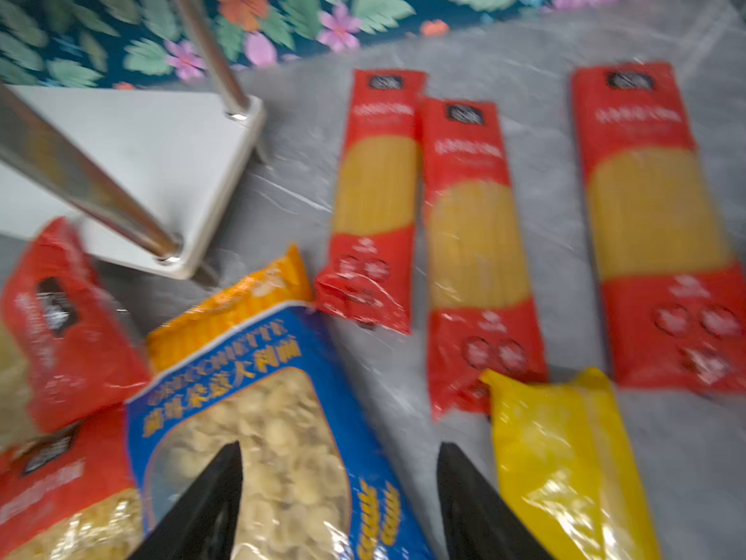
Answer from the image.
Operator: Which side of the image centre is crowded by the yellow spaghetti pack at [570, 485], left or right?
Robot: Right
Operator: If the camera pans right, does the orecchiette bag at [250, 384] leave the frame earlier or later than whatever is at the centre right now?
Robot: Earlier
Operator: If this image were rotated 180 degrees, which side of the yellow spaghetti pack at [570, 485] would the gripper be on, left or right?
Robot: Right
